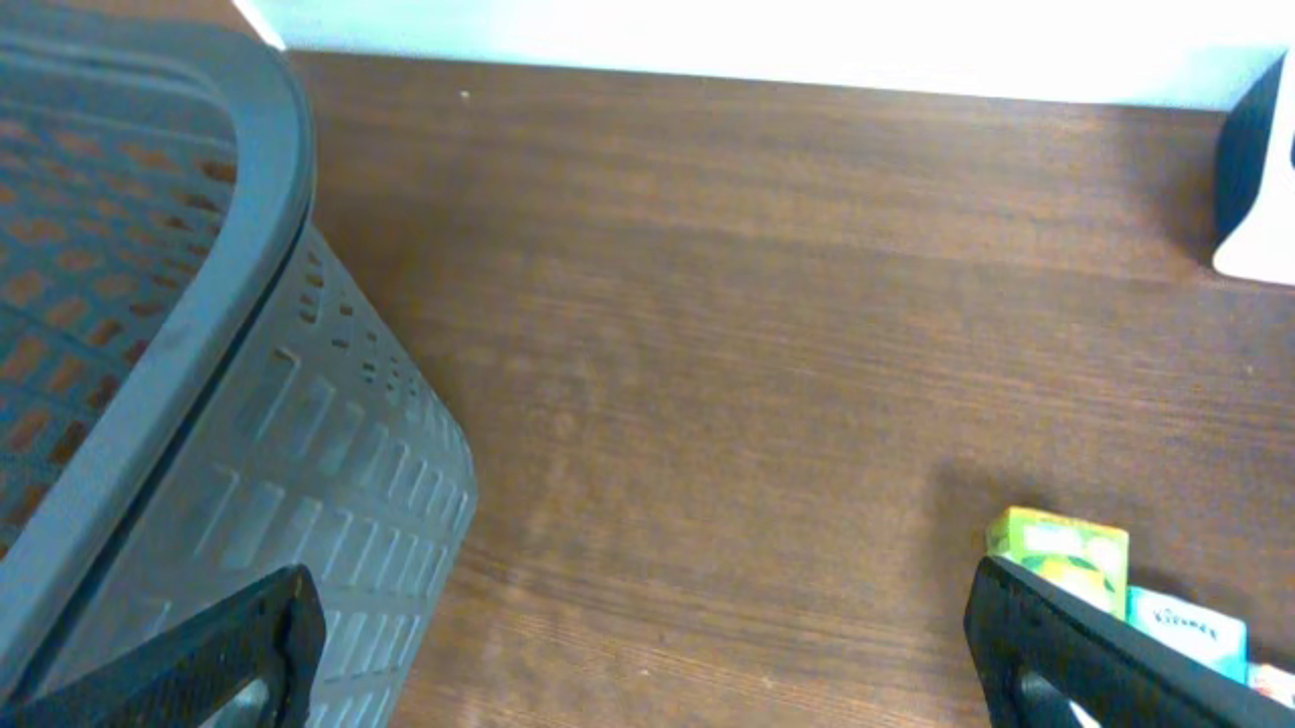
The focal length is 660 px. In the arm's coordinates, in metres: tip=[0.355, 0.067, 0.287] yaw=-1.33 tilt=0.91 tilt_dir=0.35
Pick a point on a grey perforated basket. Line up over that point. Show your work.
Grey perforated basket: pixel (231, 437)
Where the gripper would land: (717, 656)
Offset right in the picture ≈ -0.119 m
Offset up in the picture ≈ 0.046 m
Picture right, in the arm's axes = (cos(yaw), sin(yaw)) = (cos(-1.33), sin(-1.33)) = (0.238, -0.971)
Picture up, in the arm's axes = (-sin(yaw), cos(yaw)) = (0.971, 0.238)
Move = offset right × picture right + offset up × picture up = -0.119 × (0.238, -0.971) + 0.046 × (0.971, 0.238) = (0.016, 0.126) m
Target = tip + move = (0.355, 0.067) + (0.016, 0.126) = (0.371, 0.193) m
Length of the move = √(0.016² + 0.126²) = 0.127 m
Lined up before moving (within 0.02 m)? 0.127 ≥ 0.02, so no
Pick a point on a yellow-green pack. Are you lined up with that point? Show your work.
Yellow-green pack: pixel (1073, 549)
Where the gripper would land: (717, 656)
Offset right in the picture ≈ 0.177 m
Offset up in the picture ≈ 0.047 m
Picture right, in the arm's axes = (cos(yaw), sin(yaw)) = (cos(-1.33), sin(-1.33)) = (0.238, -0.971)
Picture up, in the arm's axes = (-sin(yaw), cos(yaw)) = (0.971, 0.238)
Move = offset right × picture right + offset up × picture up = 0.177 × (0.238, -0.971) + 0.047 × (0.971, 0.238) = (0.088, -0.161) m
Target = tip + move = (0.355, 0.067) + (0.088, -0.161) = (0.443, -0.094) m
Length of the move = √(0.088² + (-0.161)²) = 0.183 m
Lined up (within 0.02 m)? 0.183 ≥ 0.02, so no
